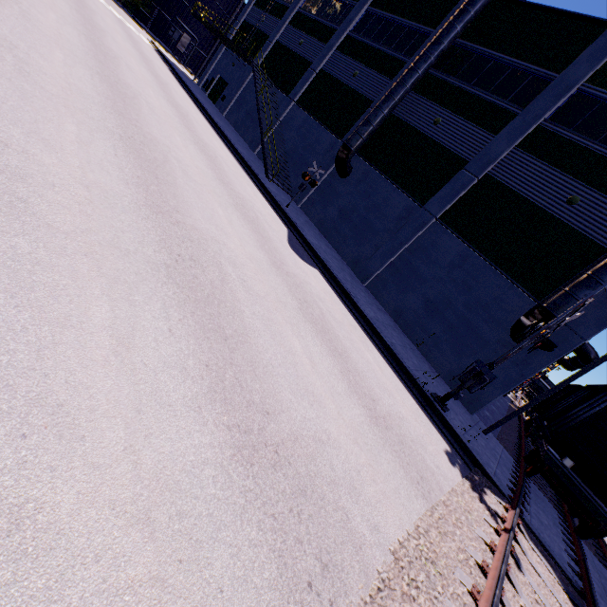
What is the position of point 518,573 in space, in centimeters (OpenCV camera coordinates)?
(410, 515, 580)

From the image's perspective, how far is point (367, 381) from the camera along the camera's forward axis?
305 inches

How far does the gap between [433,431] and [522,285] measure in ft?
26.7

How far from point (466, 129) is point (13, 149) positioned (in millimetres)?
18055

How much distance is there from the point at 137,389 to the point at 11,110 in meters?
5.44

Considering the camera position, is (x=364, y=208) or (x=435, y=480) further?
(x=364, y=208)

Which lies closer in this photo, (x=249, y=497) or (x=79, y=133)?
(x=249, y=497)

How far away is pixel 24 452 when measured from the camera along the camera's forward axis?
2.12 meters

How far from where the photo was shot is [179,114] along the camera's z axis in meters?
15.4

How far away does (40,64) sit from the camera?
23.6 feet

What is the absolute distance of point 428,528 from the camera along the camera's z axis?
16.2 ft

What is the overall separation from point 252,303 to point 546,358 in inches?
469

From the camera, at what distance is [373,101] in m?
19.4

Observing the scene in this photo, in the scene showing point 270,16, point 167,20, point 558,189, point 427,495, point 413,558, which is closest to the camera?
point 413,558

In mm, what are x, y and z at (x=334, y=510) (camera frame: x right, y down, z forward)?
(387, 2603, 3812)

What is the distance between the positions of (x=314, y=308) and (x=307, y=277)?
7.22 feet

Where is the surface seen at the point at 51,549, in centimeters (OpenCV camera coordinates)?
(-157, 154, 190)

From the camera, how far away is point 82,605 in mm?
1823

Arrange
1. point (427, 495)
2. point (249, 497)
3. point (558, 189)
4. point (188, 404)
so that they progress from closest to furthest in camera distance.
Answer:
point (249, 497) → point (188, 404) → point (427, 495) → point (558, 189)

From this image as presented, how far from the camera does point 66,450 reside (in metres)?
2.31

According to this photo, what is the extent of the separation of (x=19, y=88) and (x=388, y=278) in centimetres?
1476

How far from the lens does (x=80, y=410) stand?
2.56m
